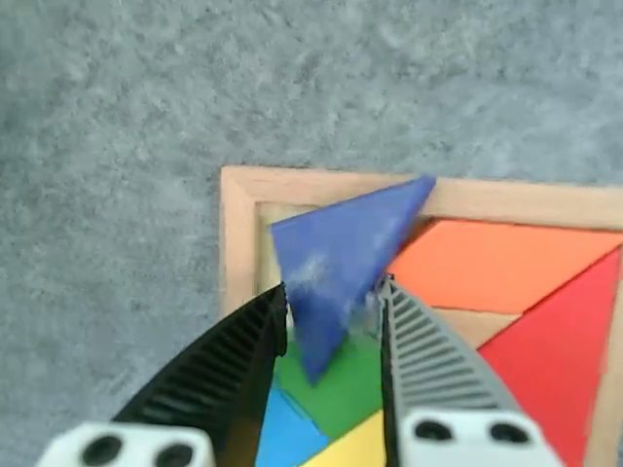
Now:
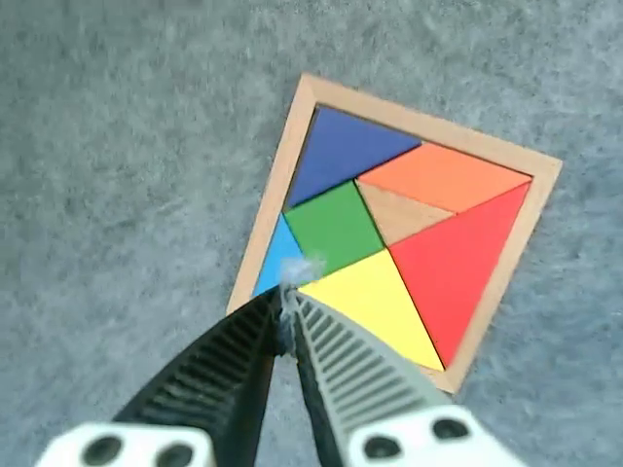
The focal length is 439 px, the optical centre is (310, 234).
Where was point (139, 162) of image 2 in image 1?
[54, 332]
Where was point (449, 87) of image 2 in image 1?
[452, 123]
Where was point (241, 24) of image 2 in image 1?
[124, 117]
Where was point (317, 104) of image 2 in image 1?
[259, 205]
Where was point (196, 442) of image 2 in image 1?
on the gripper
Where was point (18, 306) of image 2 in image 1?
out of view
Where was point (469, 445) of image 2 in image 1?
on the gripper
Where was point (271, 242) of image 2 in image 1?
hidden
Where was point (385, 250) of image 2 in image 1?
hidden
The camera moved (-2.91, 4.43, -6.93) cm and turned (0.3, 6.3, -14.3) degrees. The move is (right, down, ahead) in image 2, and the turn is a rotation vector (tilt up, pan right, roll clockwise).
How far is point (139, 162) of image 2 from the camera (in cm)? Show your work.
In image 1: (54, 332)
Lens distortion: small
Corrected for the turn = (54, 332) rotated by (-0.3, -6.3, 14.3) degrees = (-34, 264)
Disparity in x = -34 - 139 = -173 px
Pixels from centre = -34 - 310 = -344 px
Depth = (focal length * move right - pixels from centre * move ahead) / disparity = (439 * (-2.91) - (-344) * (-6.93)) / (-173) = (-1277.49 - 2383.92) / (-173) = -3661.41 / (-173) = 21.2 cm
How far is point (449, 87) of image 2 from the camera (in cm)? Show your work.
In image 1: (452, 123)
Lens distortion: small
Corrected for the turn = (452, 123) rotated by (-0.3, -6.3, 14.3) degrees = (422, 160)
Disparity in y = 160 - 87 = 73 px
Pixels from centre = 160 - 234 = -74 px
Depth = (focal length * move down - pixels from centre * move ahead) / disparity = (439 * 4.43 - (-74) * (-6.93)) / 73 = (1944.77 - 512.82) / 73 = 1431.95 / 73 = 19.6 cm
